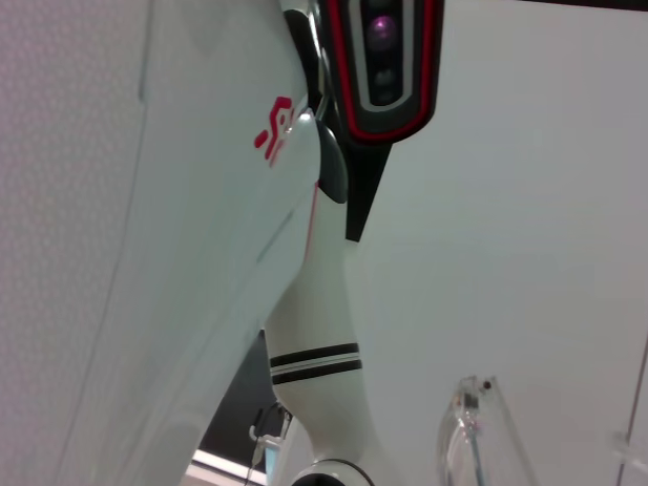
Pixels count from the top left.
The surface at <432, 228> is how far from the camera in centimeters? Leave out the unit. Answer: 79.4
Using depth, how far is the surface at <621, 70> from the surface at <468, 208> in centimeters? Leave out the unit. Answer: 26.6
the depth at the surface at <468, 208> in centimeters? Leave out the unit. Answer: 79.5
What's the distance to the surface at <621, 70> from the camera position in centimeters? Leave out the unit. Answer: 81.7
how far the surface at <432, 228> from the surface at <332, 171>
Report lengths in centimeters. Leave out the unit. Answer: 41.9
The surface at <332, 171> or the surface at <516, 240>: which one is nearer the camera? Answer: surface at <332, 171>
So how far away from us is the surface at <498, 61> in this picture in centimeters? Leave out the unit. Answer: 84.9
